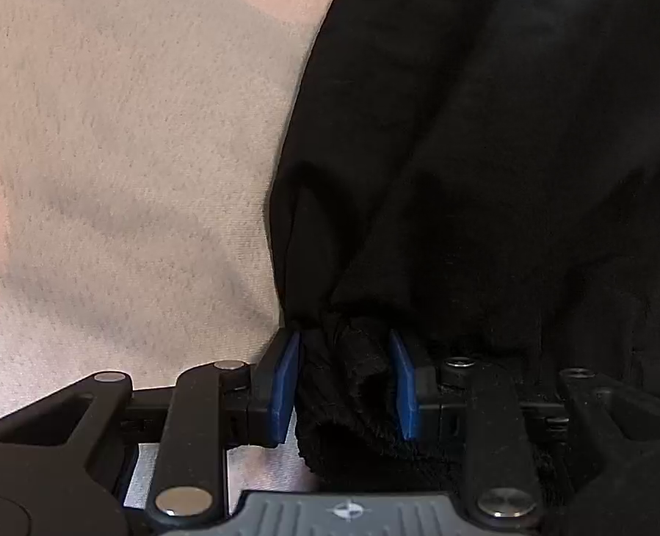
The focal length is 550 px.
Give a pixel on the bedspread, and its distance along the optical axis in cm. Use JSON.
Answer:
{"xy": [65, 102], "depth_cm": 14.6}

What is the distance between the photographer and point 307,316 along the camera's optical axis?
15.3 centimetres

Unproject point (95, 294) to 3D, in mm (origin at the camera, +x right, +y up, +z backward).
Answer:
(-64, -8, -140)

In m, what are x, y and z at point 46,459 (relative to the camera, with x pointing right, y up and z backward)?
(-0.040, -0.028, -0.067)

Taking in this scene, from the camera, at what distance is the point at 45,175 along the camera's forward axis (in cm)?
14.0

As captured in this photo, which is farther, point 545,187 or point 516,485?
point 545,187

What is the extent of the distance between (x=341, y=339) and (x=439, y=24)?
0.433 feet

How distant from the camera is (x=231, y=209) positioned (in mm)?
161

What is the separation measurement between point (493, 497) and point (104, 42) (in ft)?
0.54

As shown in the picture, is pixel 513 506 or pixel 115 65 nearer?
pixel 513 506

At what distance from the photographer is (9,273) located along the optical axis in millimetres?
130

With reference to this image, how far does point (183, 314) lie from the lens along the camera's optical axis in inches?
5.87

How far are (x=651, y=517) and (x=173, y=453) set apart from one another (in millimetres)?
65

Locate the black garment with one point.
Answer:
(528, 102)

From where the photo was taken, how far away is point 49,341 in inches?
5.20

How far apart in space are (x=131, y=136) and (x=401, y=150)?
3.34 inches

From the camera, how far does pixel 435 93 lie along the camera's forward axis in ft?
0.60

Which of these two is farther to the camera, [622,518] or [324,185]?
[324,185]

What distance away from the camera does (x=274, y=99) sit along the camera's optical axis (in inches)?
6.92
